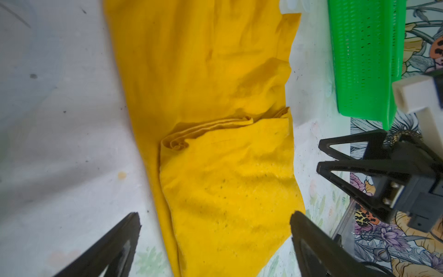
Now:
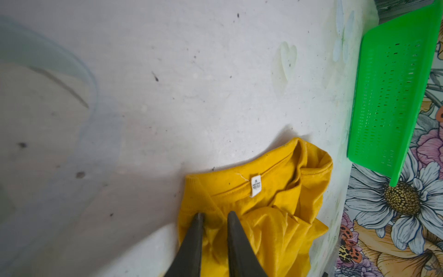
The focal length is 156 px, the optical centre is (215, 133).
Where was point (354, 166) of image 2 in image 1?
[354, 125]
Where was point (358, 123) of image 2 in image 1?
[341, 74]
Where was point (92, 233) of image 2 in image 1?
[51, 123]
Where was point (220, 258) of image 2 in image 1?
[168, 159]
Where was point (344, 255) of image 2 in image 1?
[361, 220]
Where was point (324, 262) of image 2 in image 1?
[333, 222]
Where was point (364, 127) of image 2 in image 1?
[347, 76]
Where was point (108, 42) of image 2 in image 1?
out of view
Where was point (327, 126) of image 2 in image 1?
[298, 74]
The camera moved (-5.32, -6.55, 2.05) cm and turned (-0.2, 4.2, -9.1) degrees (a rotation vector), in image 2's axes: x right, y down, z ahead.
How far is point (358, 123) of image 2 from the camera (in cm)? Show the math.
In image 1: (341, 74)
Lens distortion: small
With the camera's turn undone = (341, 74) rotated by (0.2, -4.2, 9.1) degrees = (330, 95)
Disparity in x = 330 - 358 = -28 px
Pixels from centre = 330 - 215 = 115 px
Depth = (focal length * move right - pixels from centre * move ahead) / disparity = (156 * (-5.32) - 115 * 2.05) / (-28) = (-829.92 - 235.75) / (-28) = -1065.67 / (-28) = 38.1 cm
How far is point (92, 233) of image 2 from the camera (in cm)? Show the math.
In image 1: (51, 123)
Lens distortion: small, but non-square pixels can throw off triangulation
Estimated depth: about 7.0 cm
